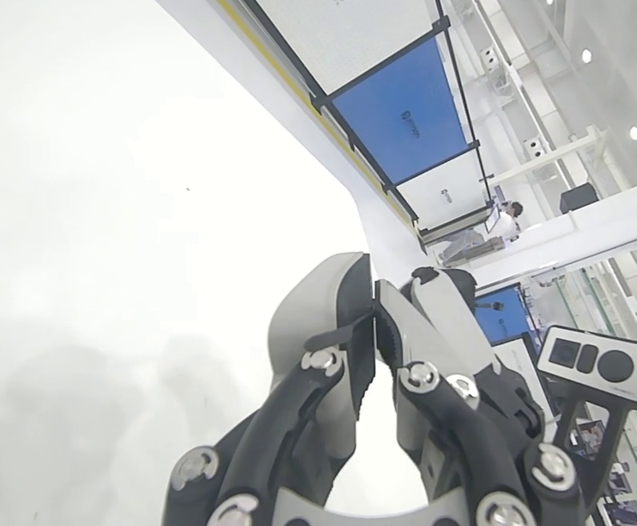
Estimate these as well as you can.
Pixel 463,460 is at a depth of 67 mm.
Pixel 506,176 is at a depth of 4063 mm.
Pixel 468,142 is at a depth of 3017 mm.
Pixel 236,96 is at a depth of 469 mm.
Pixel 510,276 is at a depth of 3102 mm.
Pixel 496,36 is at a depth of 4641 mm.
